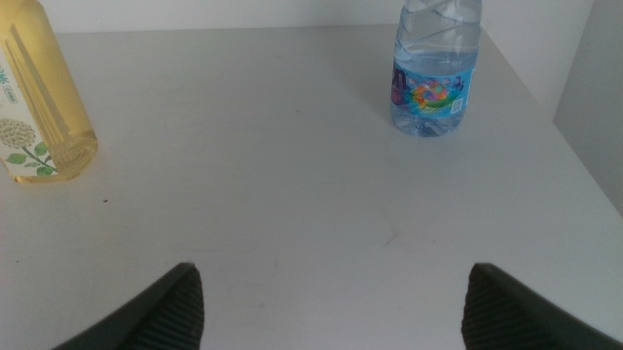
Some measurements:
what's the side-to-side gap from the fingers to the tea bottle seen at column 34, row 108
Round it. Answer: left by 21 cm
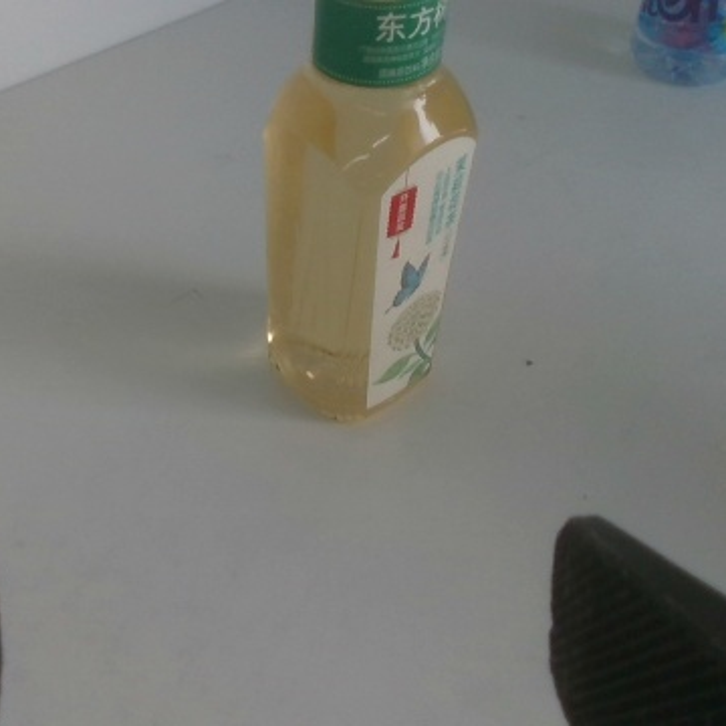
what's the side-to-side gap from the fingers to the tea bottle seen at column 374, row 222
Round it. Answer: right by 4 cm
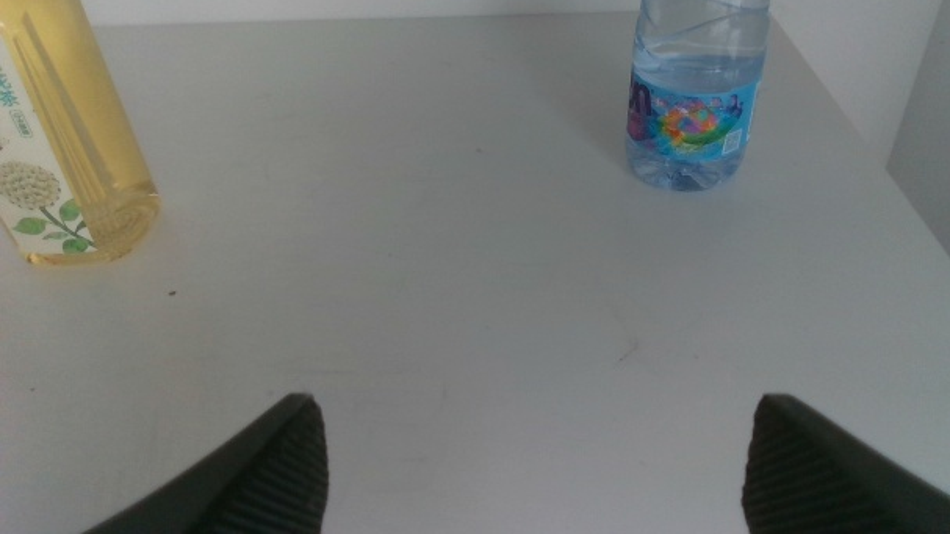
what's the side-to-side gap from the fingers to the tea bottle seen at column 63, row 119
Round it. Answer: left by 20 cm
